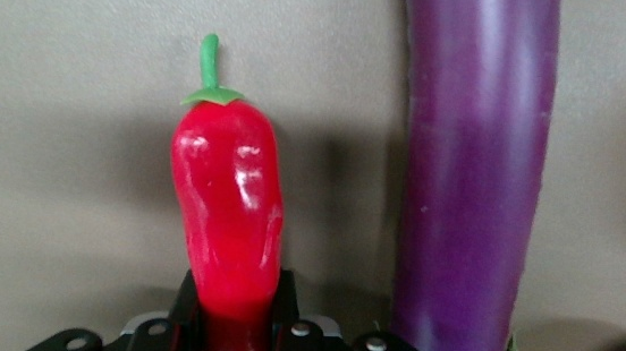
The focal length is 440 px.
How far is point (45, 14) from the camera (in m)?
0.14
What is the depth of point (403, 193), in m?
0.14
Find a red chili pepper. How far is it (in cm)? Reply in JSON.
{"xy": [223, 139], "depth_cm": 11.9}
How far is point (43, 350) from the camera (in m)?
0.11
